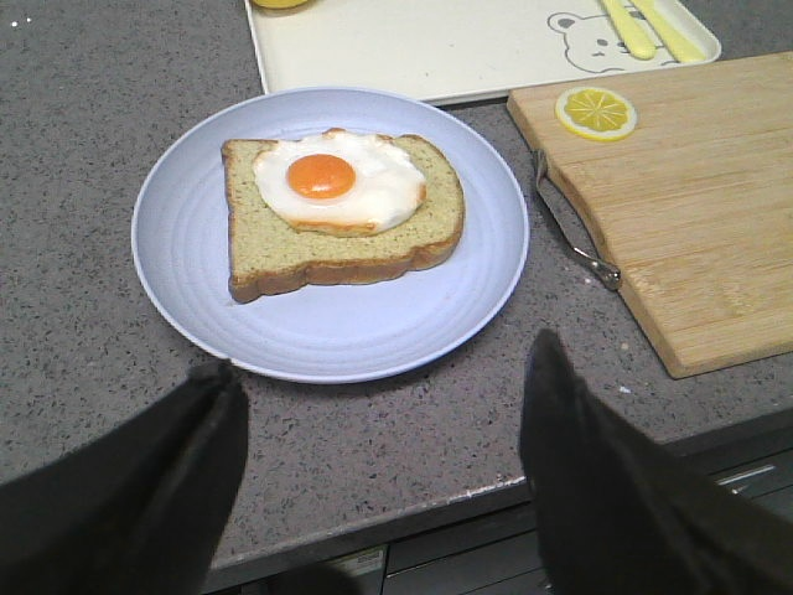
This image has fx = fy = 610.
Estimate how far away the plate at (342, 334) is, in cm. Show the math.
Physical size ≈ 21.9 cm
Opposite edges: (131, 234), (528, 234)
Apparent size = 528 − 131 = 397 px
Distance from the camera = focal length × physical size ÷ apparent size = 610 × 21.9 ÷ 397 = 33.6 cm
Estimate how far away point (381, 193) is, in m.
0.354
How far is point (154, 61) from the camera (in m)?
0.482
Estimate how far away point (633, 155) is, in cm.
41.2
